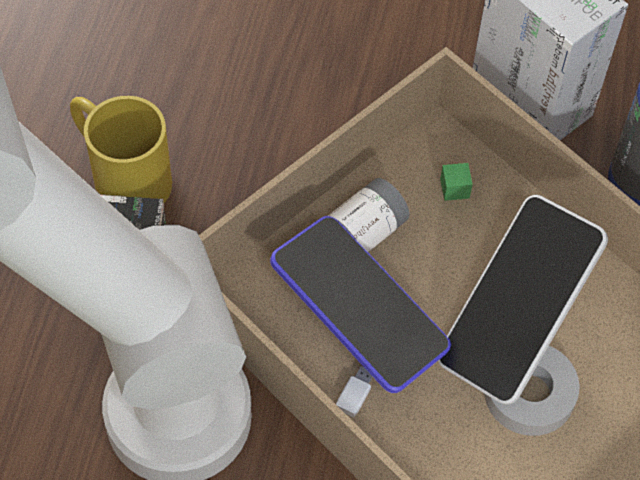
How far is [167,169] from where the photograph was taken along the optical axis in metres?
1.191

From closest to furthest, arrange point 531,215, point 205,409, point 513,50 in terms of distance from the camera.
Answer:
point 205,409 < point 531,215 < point 513,50

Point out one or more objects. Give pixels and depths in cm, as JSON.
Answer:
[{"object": "mug", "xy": [125, 139], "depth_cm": 121.9}]

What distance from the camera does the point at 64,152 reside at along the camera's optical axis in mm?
1241

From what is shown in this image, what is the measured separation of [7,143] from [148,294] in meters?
0.219

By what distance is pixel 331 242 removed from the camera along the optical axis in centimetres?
113.6

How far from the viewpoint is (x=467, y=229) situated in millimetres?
1208

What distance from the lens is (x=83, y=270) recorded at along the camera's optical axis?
0.822m

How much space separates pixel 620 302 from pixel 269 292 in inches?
11.30

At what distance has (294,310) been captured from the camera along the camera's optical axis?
1.165 metres

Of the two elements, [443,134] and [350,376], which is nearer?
[350,376]

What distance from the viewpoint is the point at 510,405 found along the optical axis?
1106 mm

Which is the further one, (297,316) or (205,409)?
(297,316)

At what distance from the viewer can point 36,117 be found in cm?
125.9

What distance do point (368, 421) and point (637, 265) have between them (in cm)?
26.2

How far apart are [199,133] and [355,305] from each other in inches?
9.50

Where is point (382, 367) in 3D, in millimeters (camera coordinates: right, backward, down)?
(47, -1092, 97)

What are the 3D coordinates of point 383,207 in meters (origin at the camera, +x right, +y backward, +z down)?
(0.052, -1.168, -0.026)
